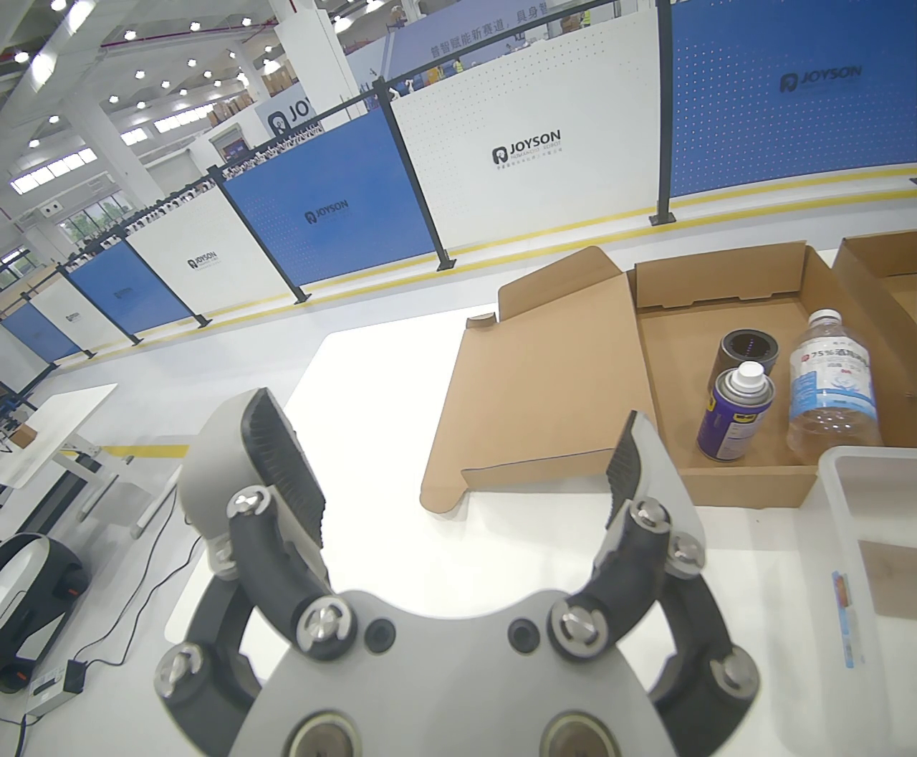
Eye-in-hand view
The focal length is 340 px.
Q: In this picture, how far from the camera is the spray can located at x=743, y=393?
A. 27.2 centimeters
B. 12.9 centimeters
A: A
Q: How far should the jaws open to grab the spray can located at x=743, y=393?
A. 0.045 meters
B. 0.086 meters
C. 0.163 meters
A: A
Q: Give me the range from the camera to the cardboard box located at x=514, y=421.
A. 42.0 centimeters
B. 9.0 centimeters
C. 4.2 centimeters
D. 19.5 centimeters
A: A
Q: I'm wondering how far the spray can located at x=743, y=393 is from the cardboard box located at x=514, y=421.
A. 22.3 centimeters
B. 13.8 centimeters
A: A
